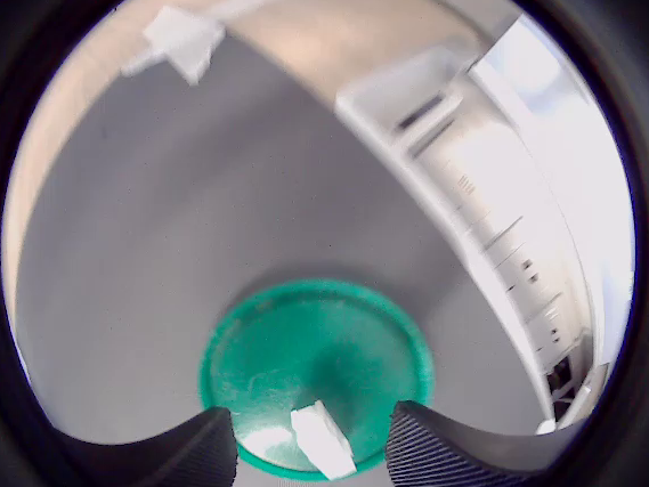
Q1. Camera-to-spot at (371, 370) range?
A. 5.4 cm
B. 10.6 cm
A1. B

Q2. Depth check: which is nearer the camera, the spot at (564, 300) or the spot at (332, 103)?
A. the spot at (332, 103)
B. the spot at (564, 300)
A2. A

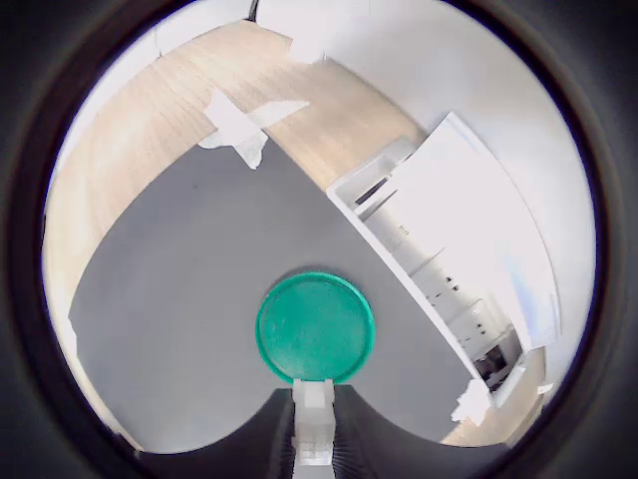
Q3. Camera-to-spot at (403, 97) range?
A. 23.1 cm
B. 11.0 cm
A3. A

Q4. Depth check: which is nearer the camera, the spot at (494, 366) or the spot at (484, 225)?
A. the spot at (494, 366)
B. the spot at (484, 225)
A4. B

